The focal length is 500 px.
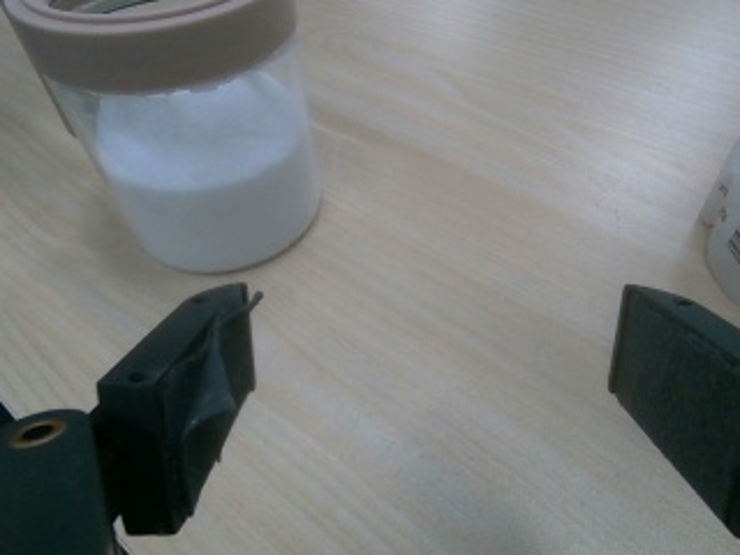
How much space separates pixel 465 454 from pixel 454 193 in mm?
117

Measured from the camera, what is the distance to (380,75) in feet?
0.95

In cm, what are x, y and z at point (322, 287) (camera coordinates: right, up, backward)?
(-1.8, -0.4, -19.3)

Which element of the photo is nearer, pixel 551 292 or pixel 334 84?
pixel 551 292

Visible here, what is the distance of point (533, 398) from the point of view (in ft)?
0.52

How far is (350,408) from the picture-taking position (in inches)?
6.31

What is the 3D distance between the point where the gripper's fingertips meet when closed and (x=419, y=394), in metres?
0.06

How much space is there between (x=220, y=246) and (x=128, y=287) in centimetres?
4.4

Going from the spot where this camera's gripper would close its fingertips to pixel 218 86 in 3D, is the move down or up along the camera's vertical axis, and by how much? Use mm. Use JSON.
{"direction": "up", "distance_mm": 61}

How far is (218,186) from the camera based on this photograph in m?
0.17

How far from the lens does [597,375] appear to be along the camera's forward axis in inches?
6.45

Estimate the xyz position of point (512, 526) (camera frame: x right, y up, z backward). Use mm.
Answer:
(39, -68, -136)

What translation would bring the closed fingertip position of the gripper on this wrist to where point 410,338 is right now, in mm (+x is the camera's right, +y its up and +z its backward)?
(2, -13, -64)

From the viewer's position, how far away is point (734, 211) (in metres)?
0.17

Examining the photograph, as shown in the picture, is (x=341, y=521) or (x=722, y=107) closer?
(x=341, y=521)

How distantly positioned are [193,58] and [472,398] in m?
0.13

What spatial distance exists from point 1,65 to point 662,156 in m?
0.38

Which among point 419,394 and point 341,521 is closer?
point 341,521

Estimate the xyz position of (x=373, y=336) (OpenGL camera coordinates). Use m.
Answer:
(0.001, -0.021, -0.177)

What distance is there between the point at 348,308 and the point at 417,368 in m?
0.04

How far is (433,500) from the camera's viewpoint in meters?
0.14

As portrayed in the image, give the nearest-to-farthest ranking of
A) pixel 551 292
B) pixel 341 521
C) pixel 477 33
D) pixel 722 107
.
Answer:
pixel 341 521, pixel 551 292, pixel 722 107, pixel 477 33

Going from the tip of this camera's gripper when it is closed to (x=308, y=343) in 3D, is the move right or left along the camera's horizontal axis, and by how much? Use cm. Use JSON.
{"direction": "left", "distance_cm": 3.4}

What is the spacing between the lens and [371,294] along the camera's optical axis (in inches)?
7.46

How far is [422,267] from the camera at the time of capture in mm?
197

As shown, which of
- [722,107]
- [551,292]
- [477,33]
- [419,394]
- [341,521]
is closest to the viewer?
[341,521]

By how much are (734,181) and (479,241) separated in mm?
93
